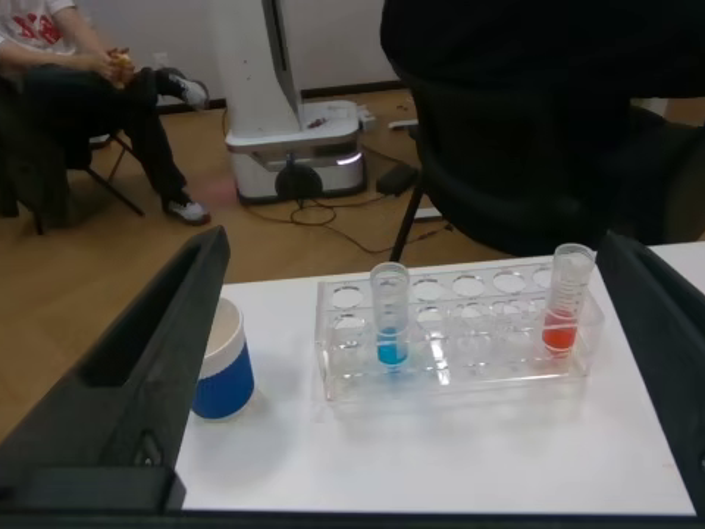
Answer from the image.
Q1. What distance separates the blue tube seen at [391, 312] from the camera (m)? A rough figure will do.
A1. 0.37 metres

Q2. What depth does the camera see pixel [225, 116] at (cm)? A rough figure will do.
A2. 304 centimetres

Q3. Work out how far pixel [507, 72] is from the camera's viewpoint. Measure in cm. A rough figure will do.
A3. 77 centimetres

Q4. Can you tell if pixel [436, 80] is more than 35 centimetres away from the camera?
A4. Yep

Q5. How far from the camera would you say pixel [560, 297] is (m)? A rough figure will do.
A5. 0.37 metres

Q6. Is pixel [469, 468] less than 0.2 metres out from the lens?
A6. Nope

